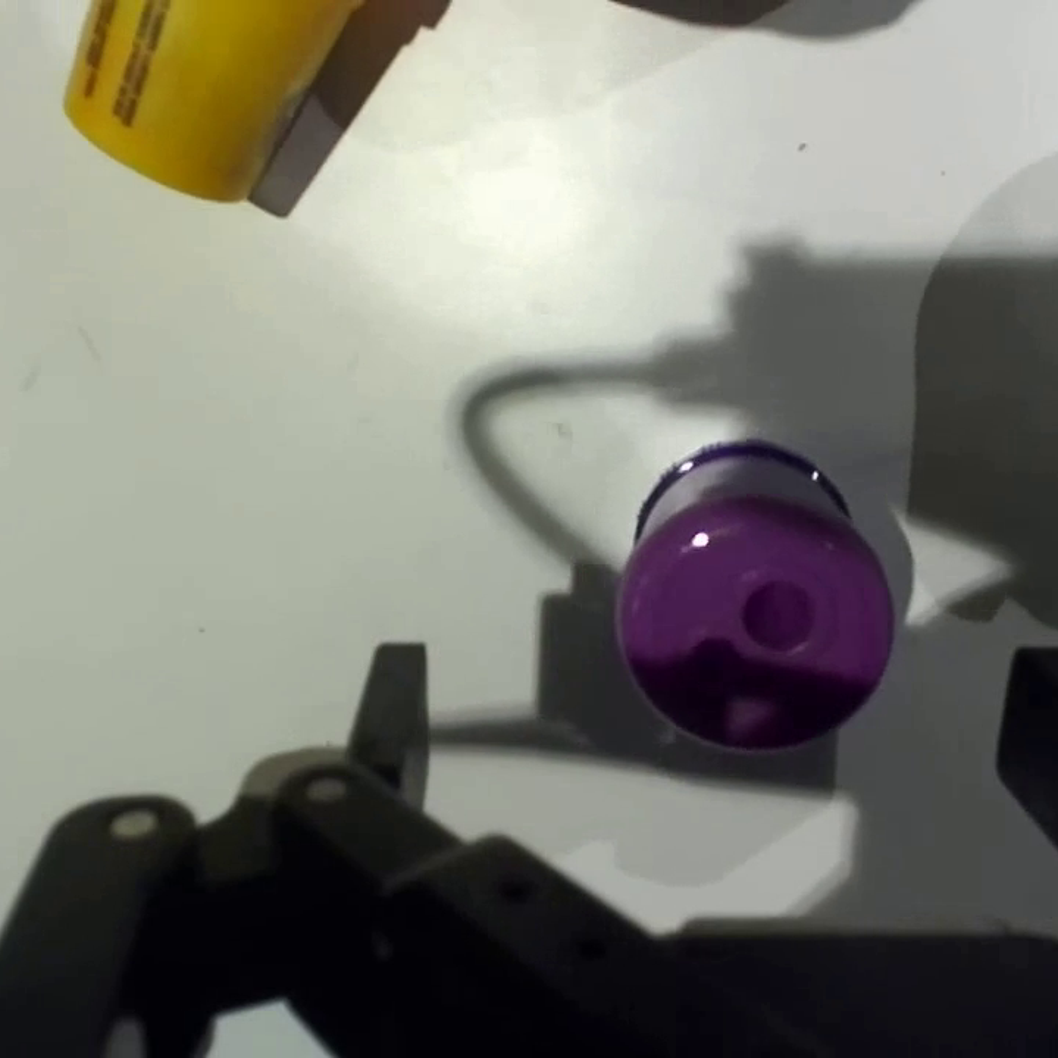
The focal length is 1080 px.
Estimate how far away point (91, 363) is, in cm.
24.8
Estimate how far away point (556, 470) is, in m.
0.236
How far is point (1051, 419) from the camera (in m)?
0.216
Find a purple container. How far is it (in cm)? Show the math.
Pixel: (756, 619)
Edges: (629, 669), (860, 535)
Span in the image = sqrt((860 - 629)^2 + (669 - 535)^2) = 267 px
Actual span: about 4.3 cm
Depth = focal length * actual span / span in the image = 1080 * 4.3 / 267 = 17.4 cm
